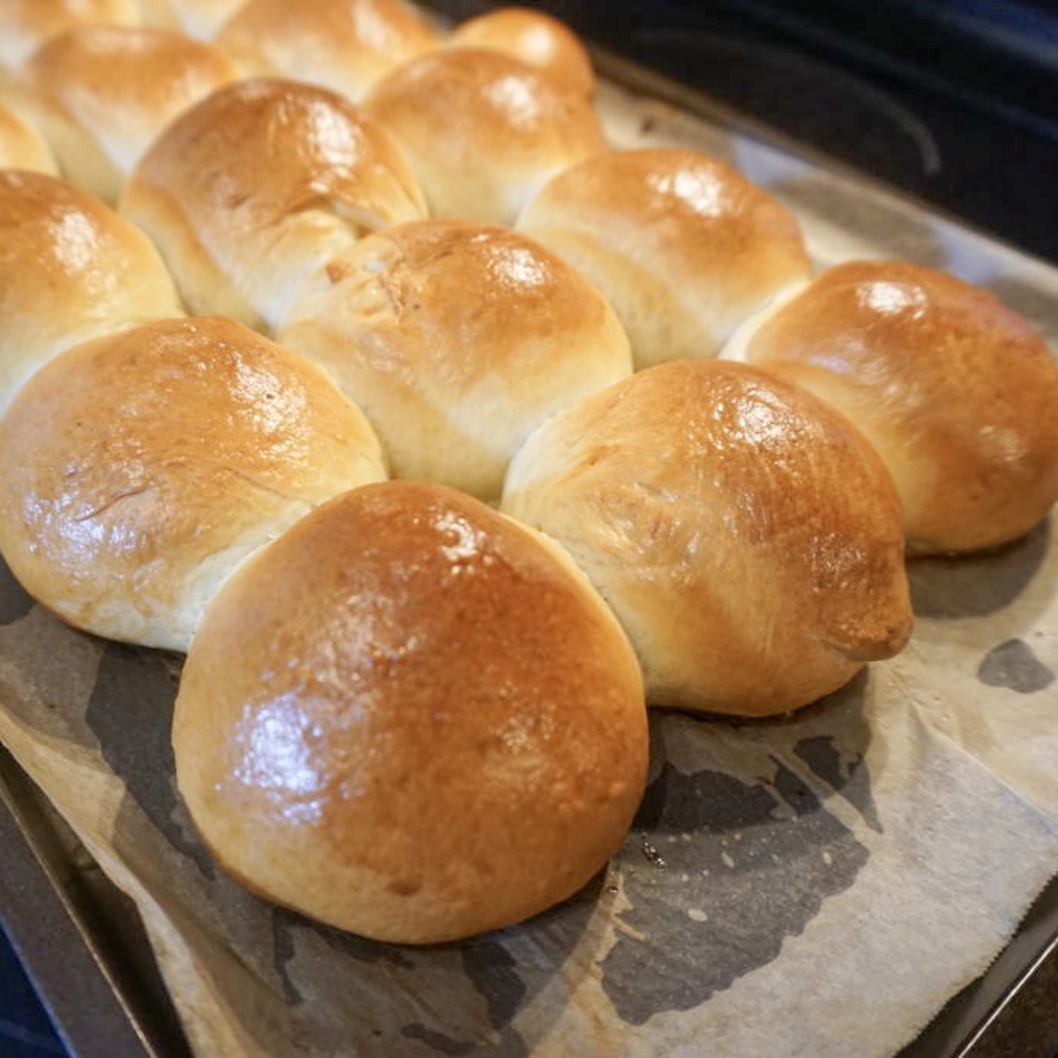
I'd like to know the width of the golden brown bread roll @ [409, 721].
About 8.0 cm.
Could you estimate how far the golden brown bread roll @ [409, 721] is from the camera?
About 22.2 cm.
